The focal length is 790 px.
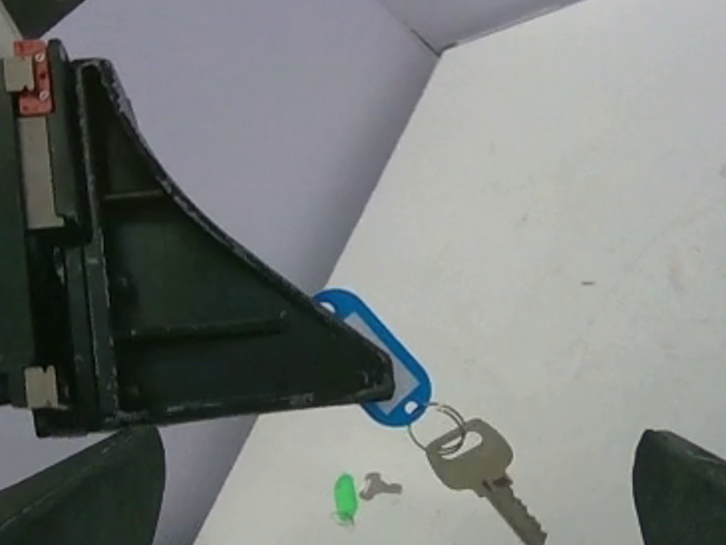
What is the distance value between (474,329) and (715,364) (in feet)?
0.774

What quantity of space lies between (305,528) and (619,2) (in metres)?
0.595

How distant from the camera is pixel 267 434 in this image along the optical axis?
842 millimetres

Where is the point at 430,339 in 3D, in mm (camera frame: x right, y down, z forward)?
(62, 61, 711)

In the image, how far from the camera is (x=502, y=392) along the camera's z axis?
0.599 m

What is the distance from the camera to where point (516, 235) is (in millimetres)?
702

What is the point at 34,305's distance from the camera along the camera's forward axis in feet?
0.638

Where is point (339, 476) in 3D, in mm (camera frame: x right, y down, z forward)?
(-21, 186, 701)

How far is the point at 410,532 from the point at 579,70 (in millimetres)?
474

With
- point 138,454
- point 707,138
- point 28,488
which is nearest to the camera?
point 28,488

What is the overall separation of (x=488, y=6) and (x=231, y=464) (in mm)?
626

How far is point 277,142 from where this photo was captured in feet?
3.127

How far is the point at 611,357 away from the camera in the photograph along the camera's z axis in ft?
1.756

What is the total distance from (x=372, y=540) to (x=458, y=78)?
581mm

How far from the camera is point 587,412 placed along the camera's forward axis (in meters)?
0.523

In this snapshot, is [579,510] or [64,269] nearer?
[64,269]

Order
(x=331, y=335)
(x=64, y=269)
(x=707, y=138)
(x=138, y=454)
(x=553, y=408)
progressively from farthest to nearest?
(x=707, y=138) → (x=553, y=408) → (x=331, y=335) → (x=64, y=269) → (x=138, y=454)

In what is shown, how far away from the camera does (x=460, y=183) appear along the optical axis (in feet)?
2.708

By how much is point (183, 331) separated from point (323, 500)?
522mm

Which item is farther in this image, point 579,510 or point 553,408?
point 553,408

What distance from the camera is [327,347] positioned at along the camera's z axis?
227 millimetres

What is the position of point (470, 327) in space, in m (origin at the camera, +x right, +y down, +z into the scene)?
(0.094, 0.048, 0.677)

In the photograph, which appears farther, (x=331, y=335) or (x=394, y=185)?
(x=394, y=185)
